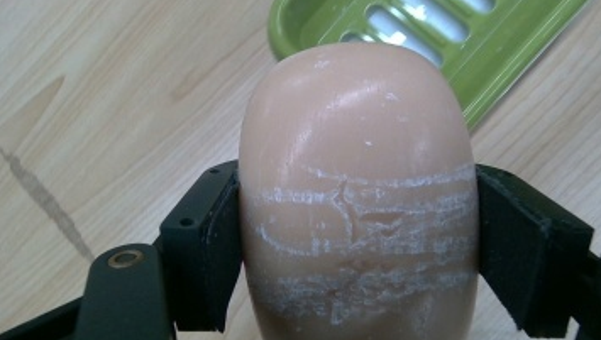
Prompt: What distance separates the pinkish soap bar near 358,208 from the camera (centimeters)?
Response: 6.7

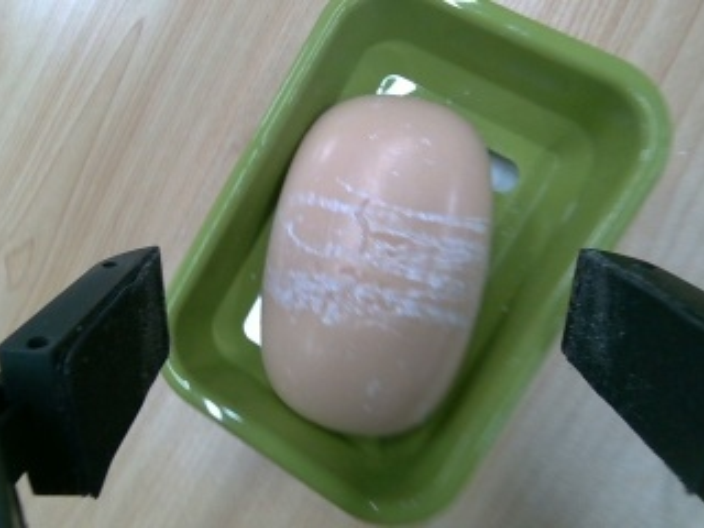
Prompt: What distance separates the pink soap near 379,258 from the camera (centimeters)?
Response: 11.7

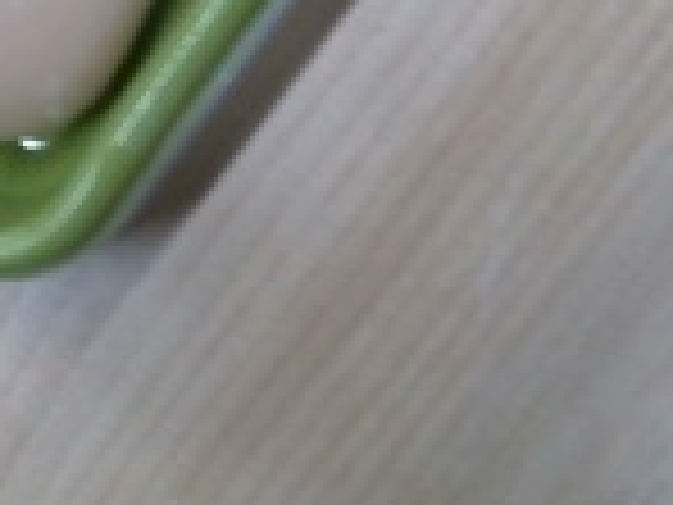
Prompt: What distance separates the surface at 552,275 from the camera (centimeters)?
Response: 17.4

